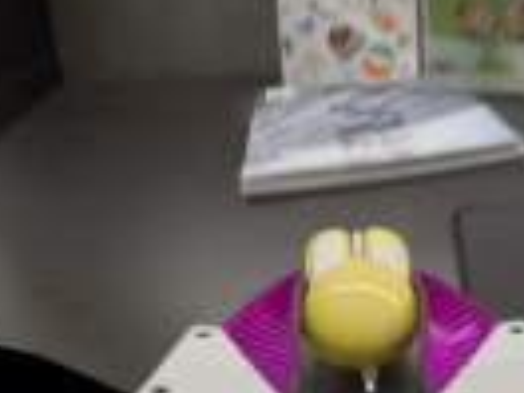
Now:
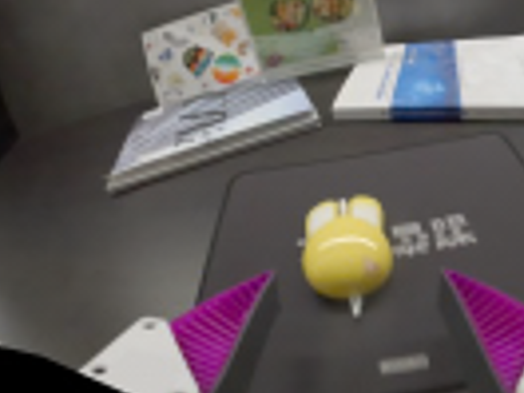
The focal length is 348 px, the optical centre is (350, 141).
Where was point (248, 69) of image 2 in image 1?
[404, 66]
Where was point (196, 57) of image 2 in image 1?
[344, 38]
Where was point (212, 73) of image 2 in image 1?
[361, 61]
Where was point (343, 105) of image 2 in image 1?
out of view
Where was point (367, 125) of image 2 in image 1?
out of view
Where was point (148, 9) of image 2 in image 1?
out of view
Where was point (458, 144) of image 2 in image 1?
out of view
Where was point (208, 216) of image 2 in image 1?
[436, 261]
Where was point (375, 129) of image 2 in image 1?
out of view
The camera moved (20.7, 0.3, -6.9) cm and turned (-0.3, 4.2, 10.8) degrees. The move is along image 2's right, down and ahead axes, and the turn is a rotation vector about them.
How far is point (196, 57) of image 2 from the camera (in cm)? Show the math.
Match in image 1: (344, 38)
Lens distortion: too large to triangulate
Depth ≈ 58.2 cm
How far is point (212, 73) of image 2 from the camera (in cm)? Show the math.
Match in image 1: (361, 61)
Lens distortion: too large to triangulate
Depth ≈ 59.5 cm
